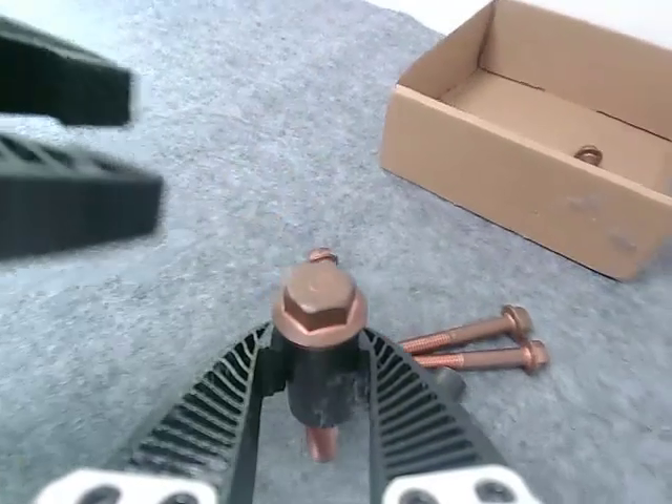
What's the depth to the spot at pixel (101, 480)? Use cm.
7.2
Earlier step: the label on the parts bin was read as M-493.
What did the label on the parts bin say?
M-493
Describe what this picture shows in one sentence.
A black gripper holds a copper-coloured bolt with a black cylinder around it above a grey surface, with more bolts lying nearby and an open cardboard box behind.
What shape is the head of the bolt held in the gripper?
Hexagonal with a round flange
Can you tell how far the point @ (317, 387) is from the camera? Use cm.
11.8
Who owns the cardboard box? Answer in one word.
Unknown
